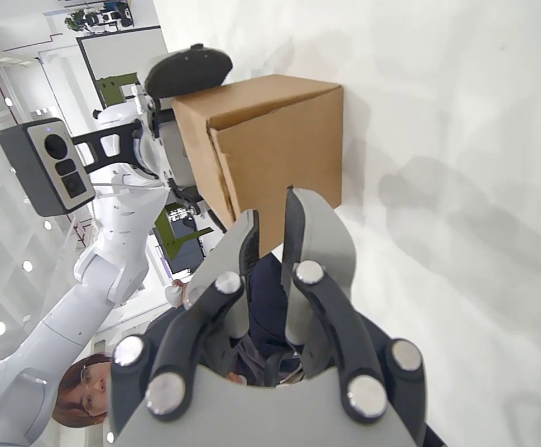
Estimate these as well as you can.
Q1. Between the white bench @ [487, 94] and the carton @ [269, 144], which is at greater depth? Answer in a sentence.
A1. Out of the white bench @ [487, 94] and the carton @ [269, 144], the one further from the camera is the carton.

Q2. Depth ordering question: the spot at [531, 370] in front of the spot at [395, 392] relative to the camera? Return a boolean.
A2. false

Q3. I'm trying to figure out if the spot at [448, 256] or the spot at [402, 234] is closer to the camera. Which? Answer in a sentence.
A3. Of the spot at [448, 256] and the spot at [402, 234], the shallower in depth is the spot at [448, 256].

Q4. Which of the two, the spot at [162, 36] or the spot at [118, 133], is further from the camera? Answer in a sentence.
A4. As for the spot at [162, 36] and the spot at [118, 133], the farther away is the spot at [162, 36].

